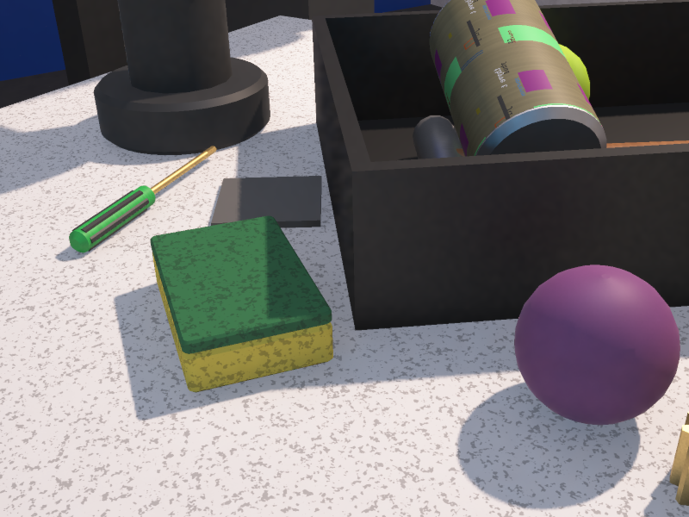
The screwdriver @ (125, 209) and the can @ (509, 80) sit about 0.21 m from each other.
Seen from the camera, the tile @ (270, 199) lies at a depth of 0.46 m.
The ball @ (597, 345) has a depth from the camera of 0.26 m.
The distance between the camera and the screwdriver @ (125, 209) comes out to 0.43 m.
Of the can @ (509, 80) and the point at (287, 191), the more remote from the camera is the point at (287, 191).
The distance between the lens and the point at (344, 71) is 0.55 m.
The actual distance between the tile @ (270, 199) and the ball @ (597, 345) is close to 0.24 m.
